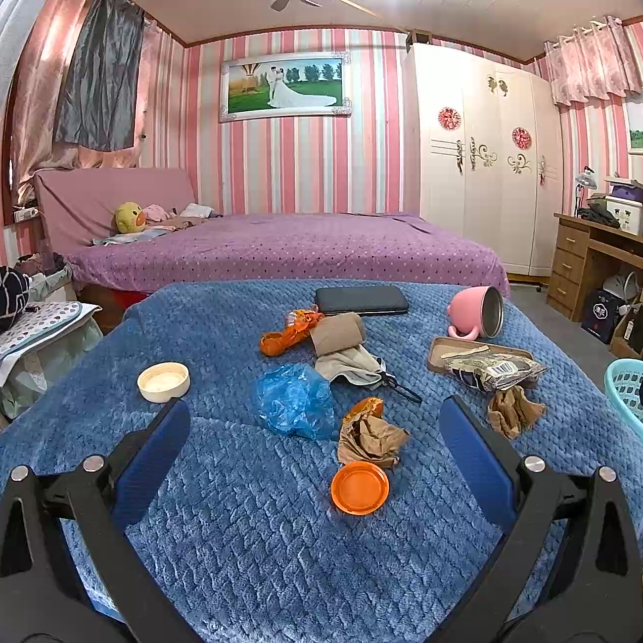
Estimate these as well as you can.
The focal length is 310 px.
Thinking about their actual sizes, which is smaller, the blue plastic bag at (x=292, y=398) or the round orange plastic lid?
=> the round orange plastic lid
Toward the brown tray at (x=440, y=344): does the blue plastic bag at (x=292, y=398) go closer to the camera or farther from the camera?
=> farther
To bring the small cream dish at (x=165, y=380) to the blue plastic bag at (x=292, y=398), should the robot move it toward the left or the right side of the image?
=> right
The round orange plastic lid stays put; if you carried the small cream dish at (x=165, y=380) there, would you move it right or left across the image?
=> right
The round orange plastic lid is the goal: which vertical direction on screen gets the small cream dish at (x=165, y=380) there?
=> down
